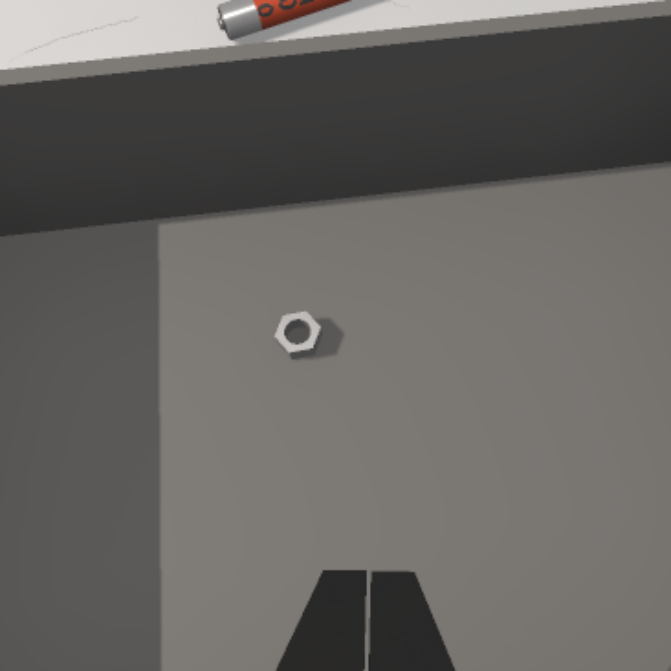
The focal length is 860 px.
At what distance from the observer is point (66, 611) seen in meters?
0.192

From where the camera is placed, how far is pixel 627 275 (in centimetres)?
21.0

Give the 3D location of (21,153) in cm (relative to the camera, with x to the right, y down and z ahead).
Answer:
(-6.9, -4.0, 19.3)

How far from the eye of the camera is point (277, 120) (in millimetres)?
190

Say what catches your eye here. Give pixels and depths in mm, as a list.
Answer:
- nut (294, 323): 209 mm
- bin (466, 413): 201 mm

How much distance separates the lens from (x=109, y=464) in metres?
0.203

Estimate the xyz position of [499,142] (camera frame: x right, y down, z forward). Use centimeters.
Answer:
(4.0, -4.7, 20.5)

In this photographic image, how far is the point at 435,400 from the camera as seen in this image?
0.664ft

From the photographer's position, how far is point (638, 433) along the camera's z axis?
0.196 metres

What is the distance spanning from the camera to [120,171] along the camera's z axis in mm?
203

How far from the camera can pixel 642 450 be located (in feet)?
0.638
